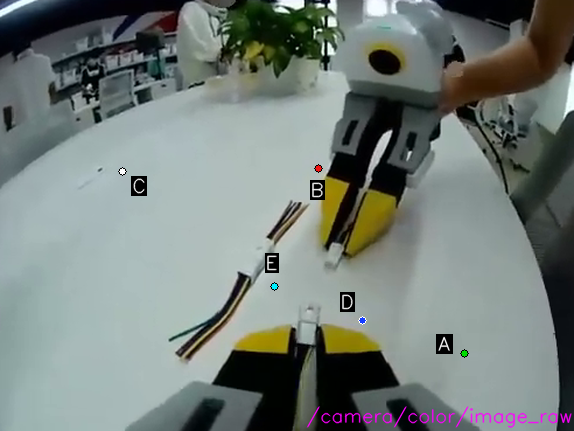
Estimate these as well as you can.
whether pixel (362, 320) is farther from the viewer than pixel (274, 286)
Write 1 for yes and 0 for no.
0
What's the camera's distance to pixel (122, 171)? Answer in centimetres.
30.9
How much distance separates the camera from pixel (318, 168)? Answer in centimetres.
28.5
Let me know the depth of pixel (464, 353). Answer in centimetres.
10.1
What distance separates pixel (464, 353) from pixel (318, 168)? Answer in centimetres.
24.0
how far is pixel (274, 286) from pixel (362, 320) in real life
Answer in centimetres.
5.9
